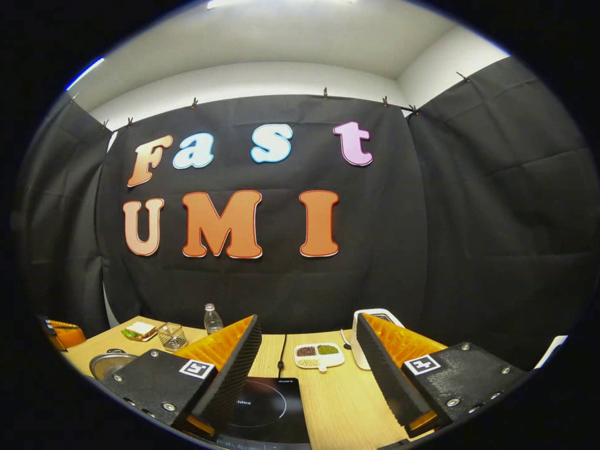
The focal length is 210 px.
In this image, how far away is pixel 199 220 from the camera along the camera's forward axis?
0.76 metres

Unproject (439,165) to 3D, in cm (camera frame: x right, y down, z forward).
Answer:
(66.5, -33.1, 74.8)

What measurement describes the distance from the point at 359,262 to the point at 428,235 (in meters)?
0.39

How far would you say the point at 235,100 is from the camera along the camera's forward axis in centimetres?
84.6

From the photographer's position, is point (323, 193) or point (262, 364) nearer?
point (262, 364)

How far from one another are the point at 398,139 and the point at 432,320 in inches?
41.25

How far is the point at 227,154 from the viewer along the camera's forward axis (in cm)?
80.6

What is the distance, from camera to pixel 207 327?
0.52 m

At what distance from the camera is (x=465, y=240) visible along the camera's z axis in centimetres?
60.8

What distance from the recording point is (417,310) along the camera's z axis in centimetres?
78.6

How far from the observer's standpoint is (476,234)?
1.822 ft

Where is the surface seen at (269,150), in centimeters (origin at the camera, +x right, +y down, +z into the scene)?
(-13.7, -37.4, 82.1)

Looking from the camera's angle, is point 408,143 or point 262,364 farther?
point 408,143

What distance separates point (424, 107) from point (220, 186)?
46.97 inches

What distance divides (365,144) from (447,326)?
1.04 m

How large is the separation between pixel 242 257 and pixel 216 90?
4.149ft

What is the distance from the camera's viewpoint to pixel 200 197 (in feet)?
2.52

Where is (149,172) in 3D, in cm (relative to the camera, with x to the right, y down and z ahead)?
(-77.8, -31.0, 77.9)

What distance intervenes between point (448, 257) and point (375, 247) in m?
0.35

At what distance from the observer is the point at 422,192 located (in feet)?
2.77
